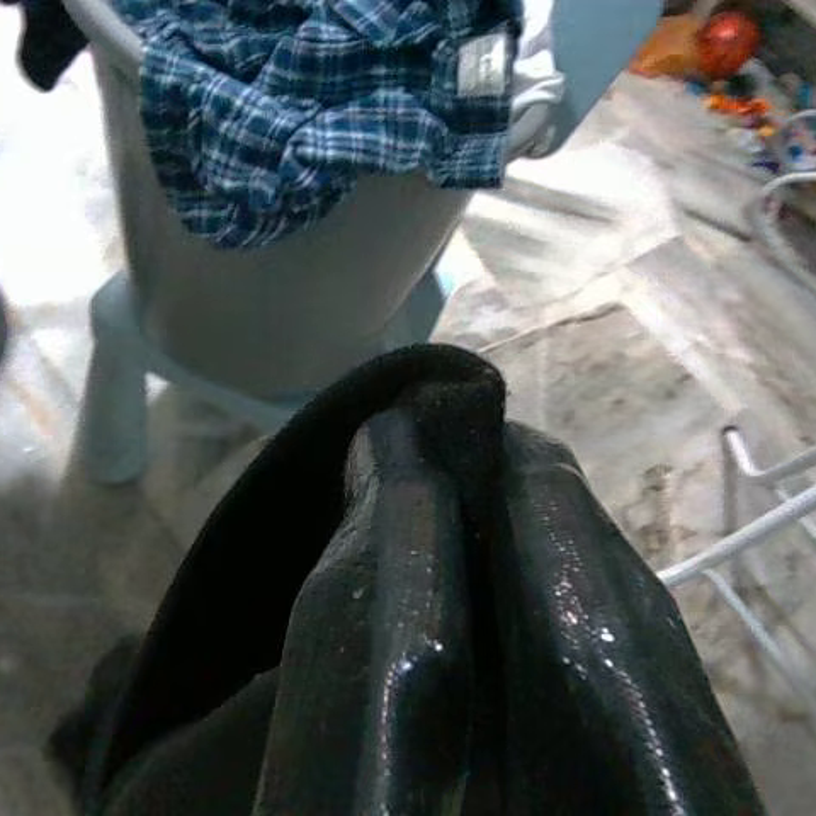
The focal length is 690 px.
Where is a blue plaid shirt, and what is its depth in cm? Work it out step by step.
Location: (277, 101)
Edges: (145, 124), (507, 124)
Apparent span = 507 - 145 = 362 px
True span ≈ 19.0 cm
Depth = focal length · true span / apparent span = 690 · 19.0 / 362 = 36.2 cm
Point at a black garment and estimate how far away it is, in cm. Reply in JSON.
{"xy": [55, 41], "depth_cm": 49.8}
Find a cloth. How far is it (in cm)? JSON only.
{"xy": [356, 577], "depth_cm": 6.1}
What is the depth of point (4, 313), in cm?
87.1
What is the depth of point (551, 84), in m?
0.466
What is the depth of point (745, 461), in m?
1.147
